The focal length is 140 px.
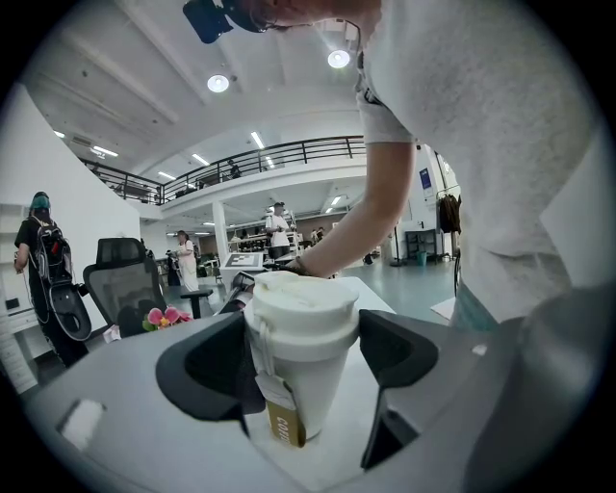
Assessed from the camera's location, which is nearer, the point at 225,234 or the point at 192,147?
the point at 225,234

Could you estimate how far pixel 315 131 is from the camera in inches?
151.87

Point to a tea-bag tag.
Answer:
(279,424)

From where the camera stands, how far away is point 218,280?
173.26 inches

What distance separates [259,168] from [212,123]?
3025mm

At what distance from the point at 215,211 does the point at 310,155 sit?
3.16 metres

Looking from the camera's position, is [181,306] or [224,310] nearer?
[224,310]

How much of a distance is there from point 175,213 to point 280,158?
3.88 metres

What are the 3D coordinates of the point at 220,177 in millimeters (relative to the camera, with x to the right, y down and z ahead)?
(-2596, -2082, 3959)

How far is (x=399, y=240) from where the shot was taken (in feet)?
12.60

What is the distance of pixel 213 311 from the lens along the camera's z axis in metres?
2.12

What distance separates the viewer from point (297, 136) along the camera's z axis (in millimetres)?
3893

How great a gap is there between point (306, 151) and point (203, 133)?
4077mm

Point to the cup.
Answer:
(303, 319)

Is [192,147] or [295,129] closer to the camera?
[295,129]

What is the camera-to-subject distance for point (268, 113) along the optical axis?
3841mm

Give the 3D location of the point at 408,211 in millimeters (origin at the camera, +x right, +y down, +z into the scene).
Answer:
(3283, -1022, 3913)

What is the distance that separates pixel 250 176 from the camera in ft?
11.74

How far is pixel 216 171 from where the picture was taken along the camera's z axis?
401.7 centimetres
